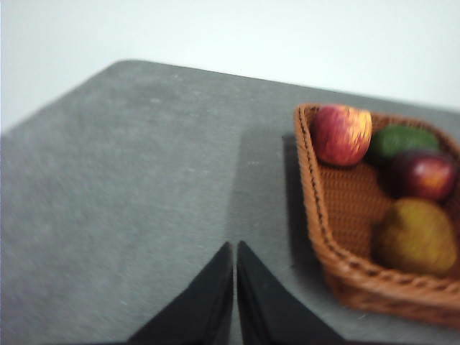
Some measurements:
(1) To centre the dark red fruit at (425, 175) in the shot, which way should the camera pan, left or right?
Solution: right
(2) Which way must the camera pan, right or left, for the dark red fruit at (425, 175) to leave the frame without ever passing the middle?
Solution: left
